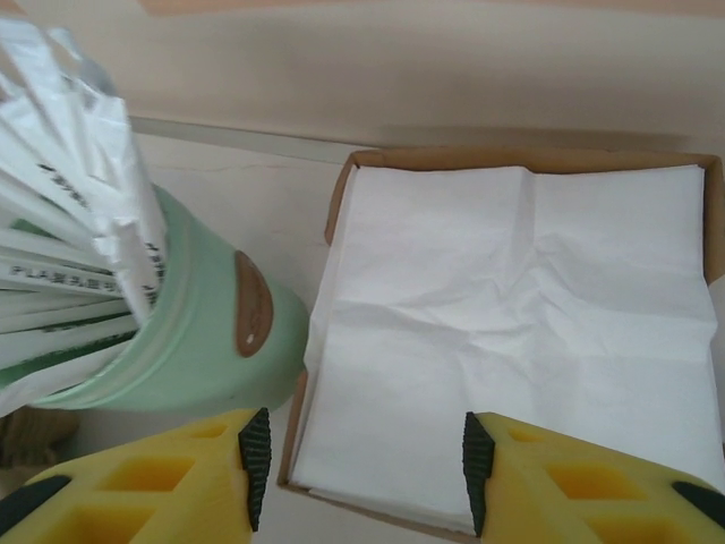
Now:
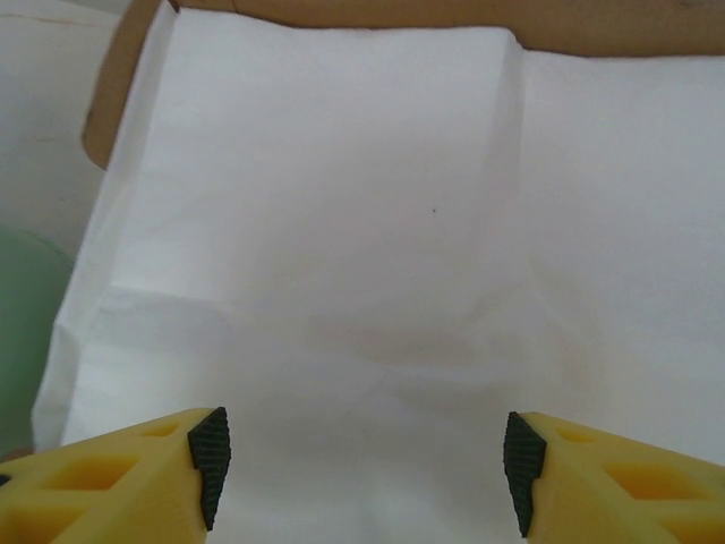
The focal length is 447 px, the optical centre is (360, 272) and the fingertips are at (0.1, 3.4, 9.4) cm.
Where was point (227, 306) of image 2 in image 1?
[393, 306]
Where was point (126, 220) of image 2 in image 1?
[341, 268]
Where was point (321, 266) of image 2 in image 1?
[437, 286]
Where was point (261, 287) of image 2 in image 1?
[409, 297]
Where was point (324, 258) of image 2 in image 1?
[438, 282]
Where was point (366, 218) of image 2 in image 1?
[456, 261]
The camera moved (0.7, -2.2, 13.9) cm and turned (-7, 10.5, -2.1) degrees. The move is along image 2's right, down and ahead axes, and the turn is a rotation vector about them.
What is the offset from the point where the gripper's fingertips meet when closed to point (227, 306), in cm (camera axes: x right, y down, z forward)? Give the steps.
Same point in image 1: (393, 306)
Lens distortion: small
Without the rotation = (393, 306) rotated by (7, -10.5, 2.1) degrees = (310, 251)
Disparity in x = 310 - 227 = 83 px
Pixels from centre = 310 - 360 = -50 px
Depth = (focal length * move right - pixels from centre * move ahead) / disparity = (447 * 0.7 - (-50) * 13.9) / 83 = (312.9 - (-695)) / 83 = 1007.9 / 83 = 12.1 cm
Right of the camera = (x - centre x) * depth / focal length = (227 - 360) * 12.1 / 447 = -3.6 cm
Down from the camera = (y - centre y) * depth / focal length = (306 - 272) * 12.1 / 447 = 0.9 cm
From the fingertips = (right, down, depth) - fingertips = (-3.6, 0.9, 12.1) - (0.1, 3.4, 9.4) = (-3.7, -2.5, 2.7) cm
Would the fingertips close on that exact spot? no
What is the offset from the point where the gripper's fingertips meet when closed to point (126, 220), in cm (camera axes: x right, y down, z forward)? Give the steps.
Same point in image 1: (341, 268)
Lens distortion: small
Without the rotation = (341, 268) rotated by (7, -10.5, 2.1) degrees = (258, 210)
Disparity in x = 258 - 126 = 132 px
Pixels from centre = 258 - 360 = -102 px
Depth = (focal length * move right - pixels from centre * move ahead) / disparity = (447 * 0.7 - (-102) * 13.9) / 132 = (312.9 - (-1417.8)) / 132 = 1730.7 / 132 = 13.1 cm
Right of the camera = (x - centre x) * depth / focal length = (126 - 360) * 13.1 / 447 = -6.9 cm
Down from the camera = (y - centre y) * depth / focal length = (220 - 272) * 13.1 / 447 = -1.5 cm
From the fingertips = (right, down, depth) - fingertips = (-6.9, -1.5, 13.1) - (0.1, 3.4, 9.4) = (-7.0, -4.9, 3.7) cm
Would the fingertips close on that exact spot? no
